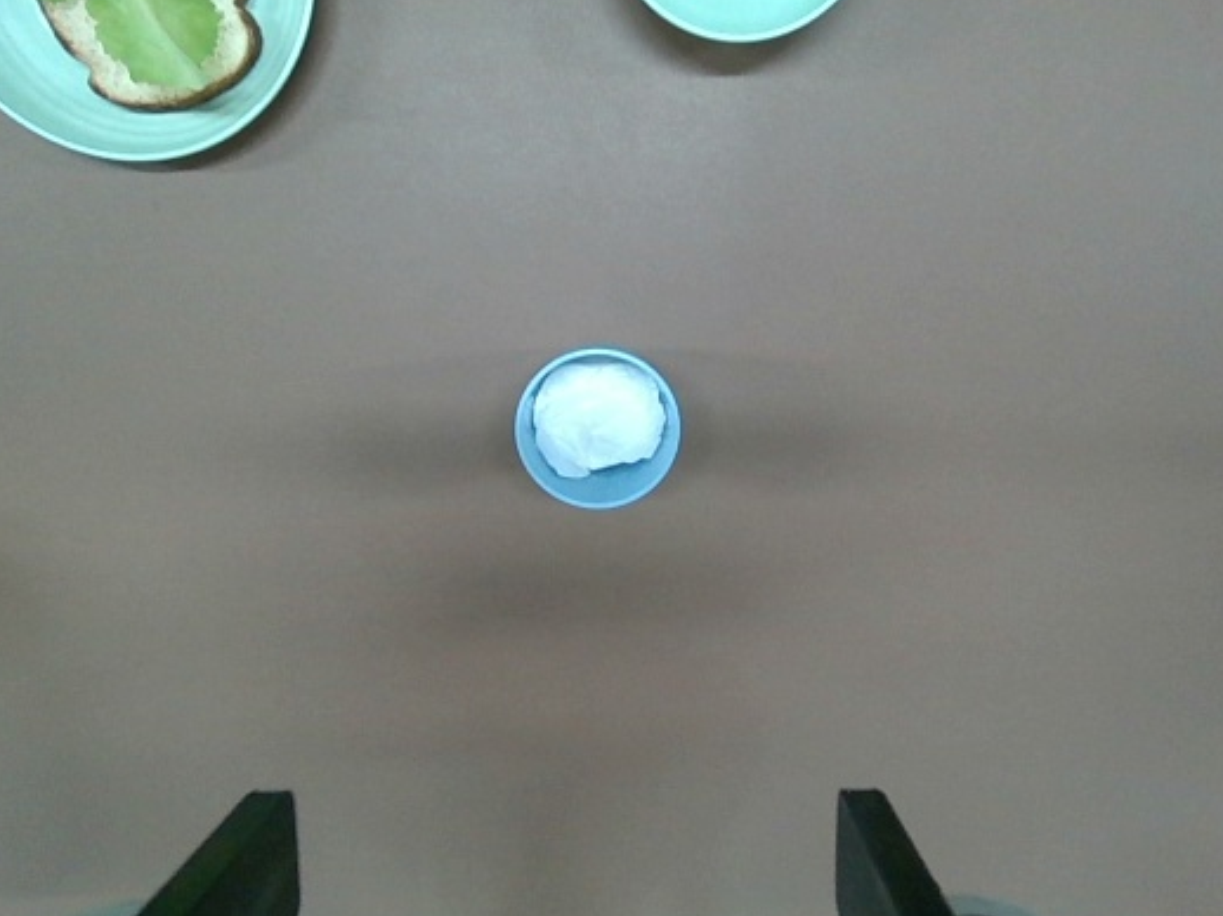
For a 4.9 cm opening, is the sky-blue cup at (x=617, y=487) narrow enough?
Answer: No.
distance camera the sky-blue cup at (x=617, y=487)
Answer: Around 50.1 cm.
